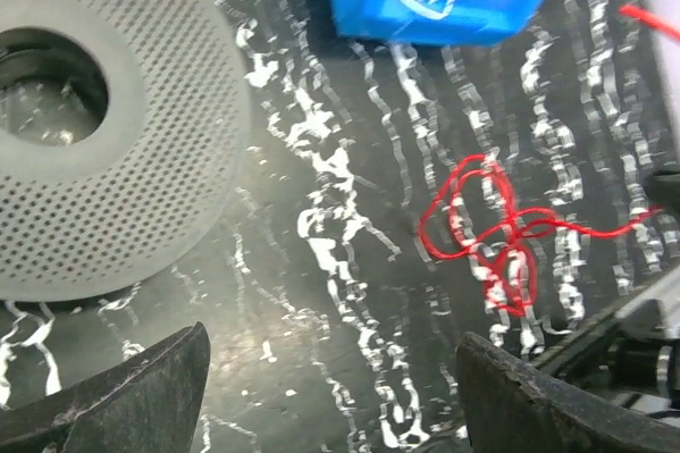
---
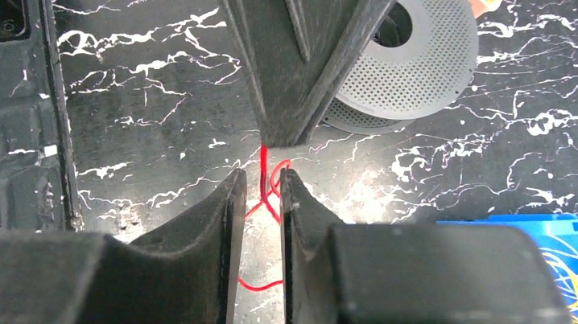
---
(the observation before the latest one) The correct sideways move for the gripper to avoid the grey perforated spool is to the right.
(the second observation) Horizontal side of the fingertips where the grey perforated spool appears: right
